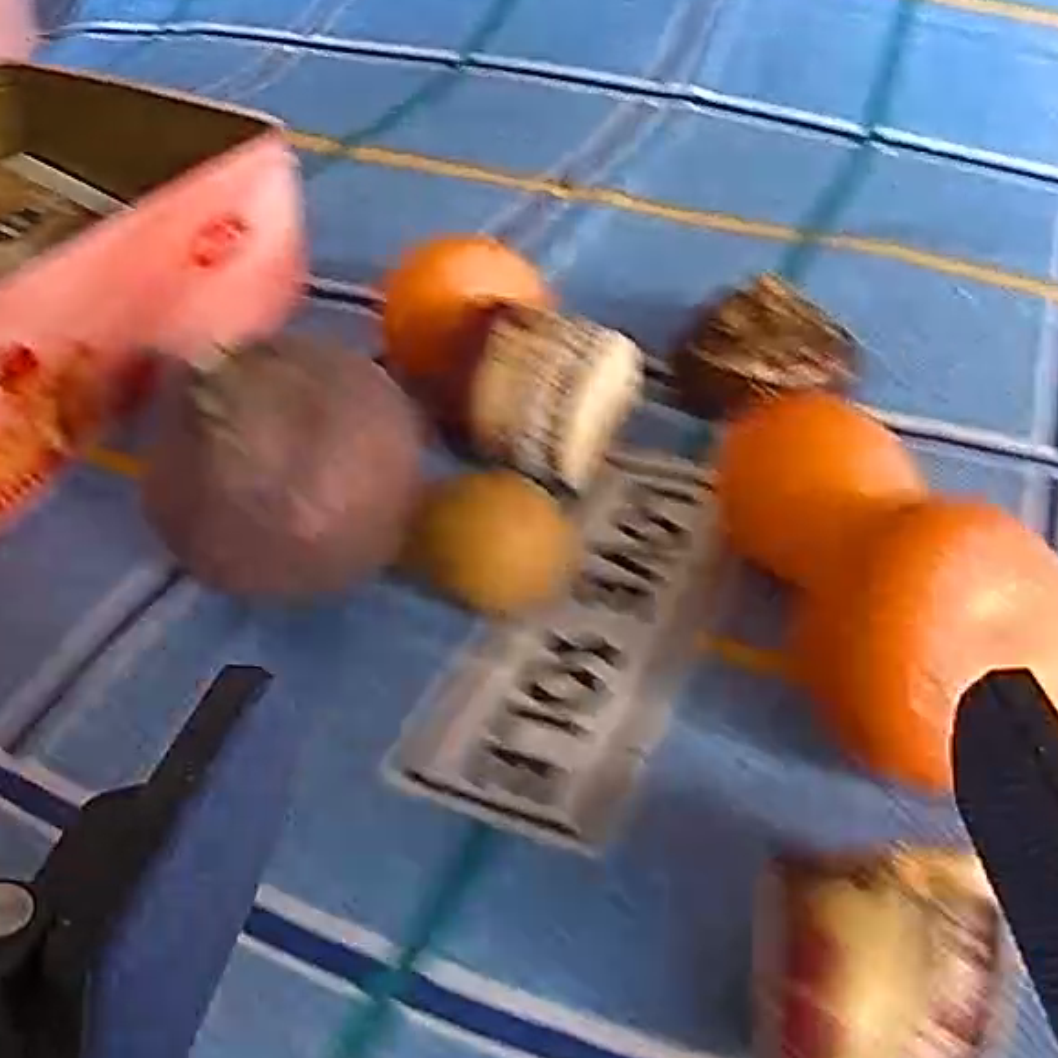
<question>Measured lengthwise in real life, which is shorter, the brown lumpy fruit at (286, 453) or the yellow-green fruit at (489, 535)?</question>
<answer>The yellow-green fruit</answer>
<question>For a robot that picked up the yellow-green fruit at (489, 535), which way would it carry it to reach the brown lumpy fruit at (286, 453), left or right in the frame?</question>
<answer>Left</answer>
